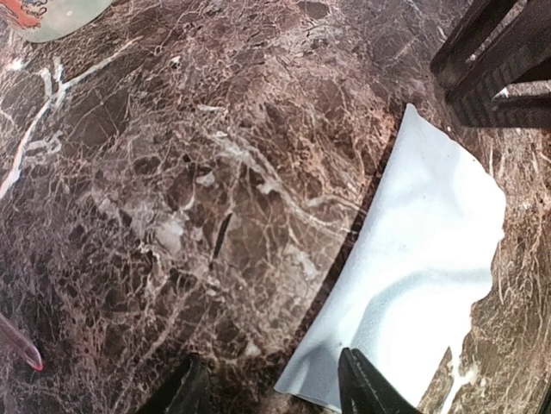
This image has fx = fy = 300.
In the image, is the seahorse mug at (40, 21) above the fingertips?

Yes.

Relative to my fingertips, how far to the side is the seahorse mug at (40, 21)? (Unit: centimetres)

From here, 11.7 centimetres to the left.

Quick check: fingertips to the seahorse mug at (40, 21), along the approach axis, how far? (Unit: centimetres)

Close to 6.3 centimetres.

